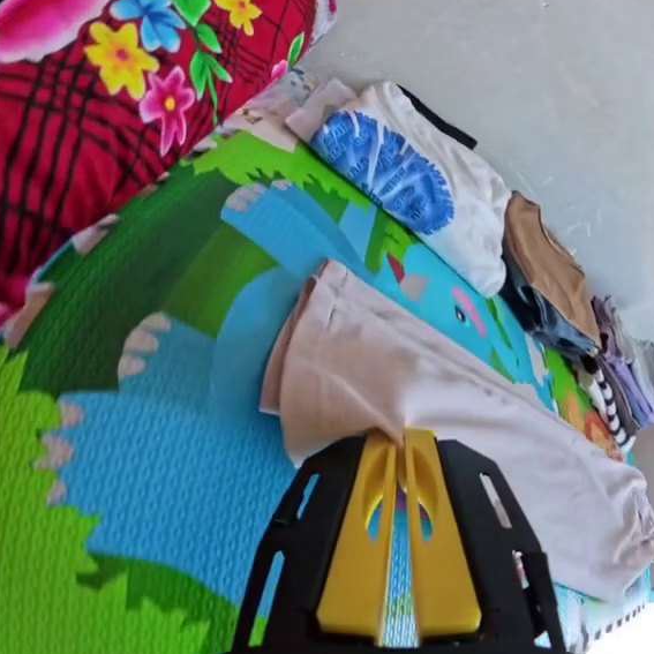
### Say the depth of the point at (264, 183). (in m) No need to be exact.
0.36 m

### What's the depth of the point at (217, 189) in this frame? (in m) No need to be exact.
0.31 m

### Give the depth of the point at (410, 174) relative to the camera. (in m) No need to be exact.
0.45 m

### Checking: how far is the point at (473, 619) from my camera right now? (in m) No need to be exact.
0.04 m

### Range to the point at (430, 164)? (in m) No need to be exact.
0.49 m

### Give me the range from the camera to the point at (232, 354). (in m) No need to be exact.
0.23 m

